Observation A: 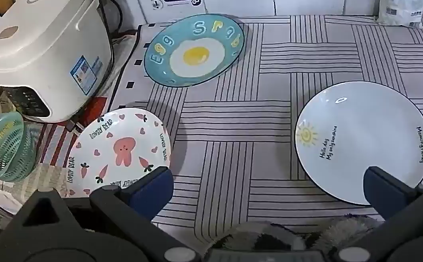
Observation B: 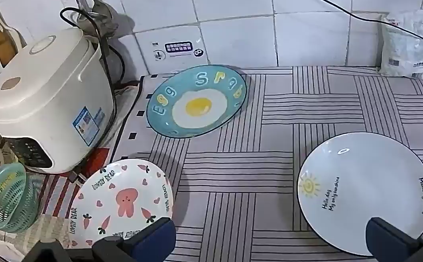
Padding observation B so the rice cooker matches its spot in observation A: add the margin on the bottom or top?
Bottom.
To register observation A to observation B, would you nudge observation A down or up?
Down.
